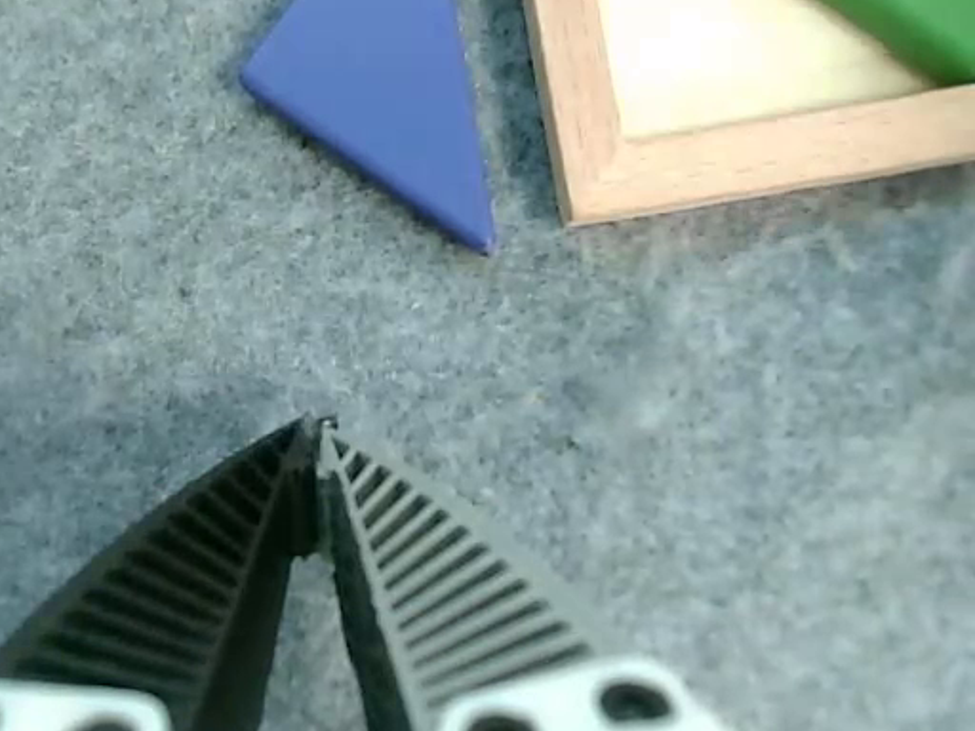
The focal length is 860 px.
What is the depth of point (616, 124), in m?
0.12
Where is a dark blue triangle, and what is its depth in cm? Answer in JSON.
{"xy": [395, 67], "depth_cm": 12.8}
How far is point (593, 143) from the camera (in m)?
0.12
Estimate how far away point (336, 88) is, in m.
0.13
